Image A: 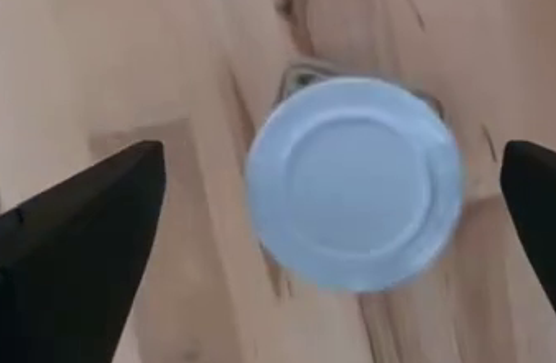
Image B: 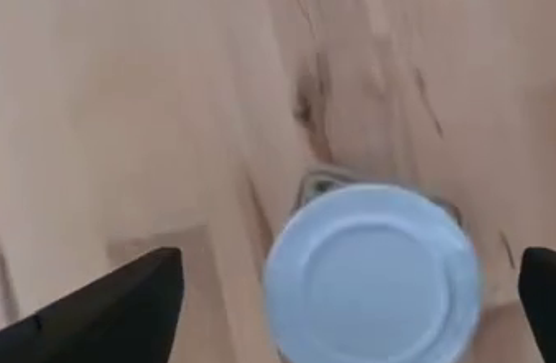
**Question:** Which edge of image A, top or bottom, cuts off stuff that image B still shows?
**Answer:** top

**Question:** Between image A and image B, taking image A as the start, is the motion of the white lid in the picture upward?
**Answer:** no

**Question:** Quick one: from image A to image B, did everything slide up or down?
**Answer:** down

